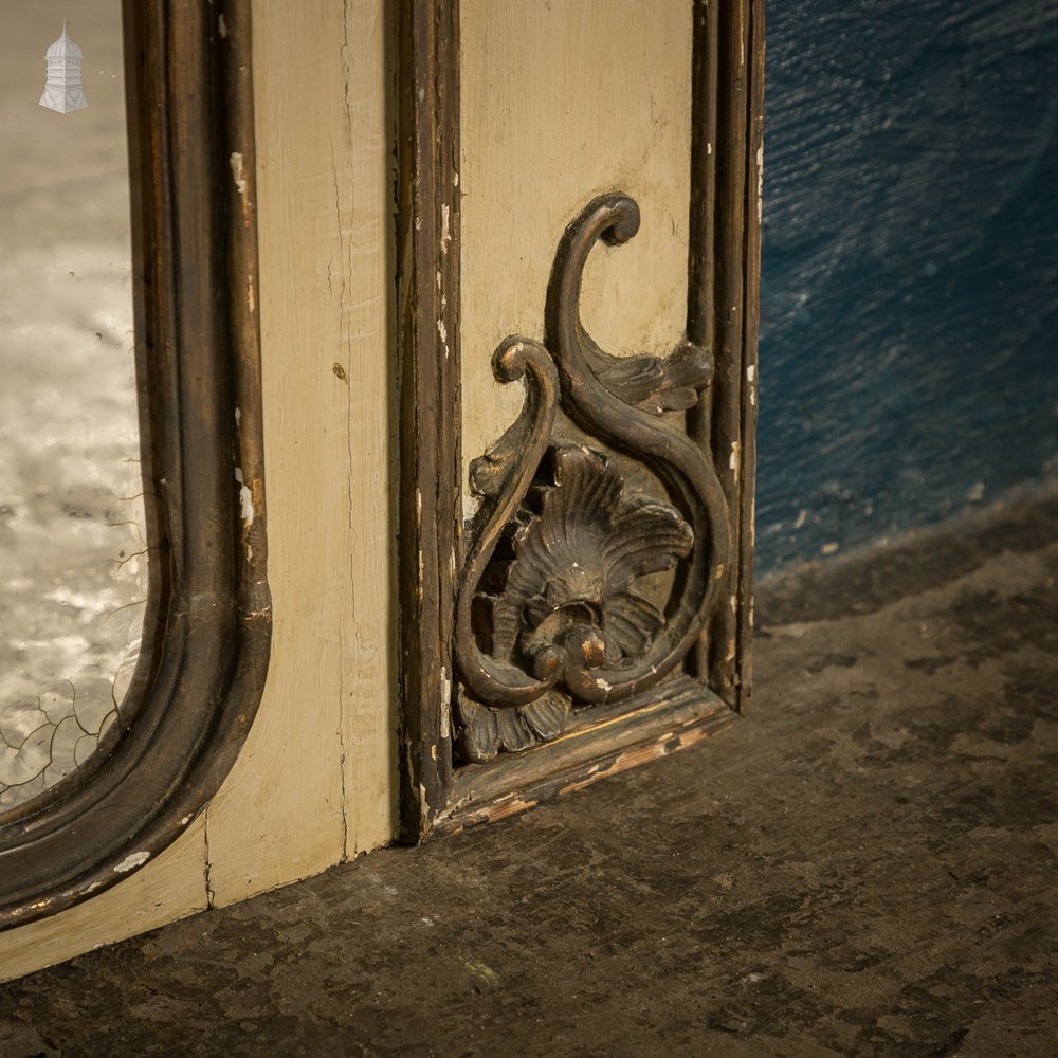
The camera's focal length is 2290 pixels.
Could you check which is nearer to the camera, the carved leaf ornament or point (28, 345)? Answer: point (28, 345)
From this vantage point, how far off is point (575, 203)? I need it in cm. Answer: ~86.6 centimeters
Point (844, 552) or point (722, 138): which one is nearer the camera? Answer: point (722, 138)
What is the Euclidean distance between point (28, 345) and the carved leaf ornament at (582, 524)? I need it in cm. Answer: ~24.0 centimeters
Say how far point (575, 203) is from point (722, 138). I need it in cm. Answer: ~7.7 centimeters
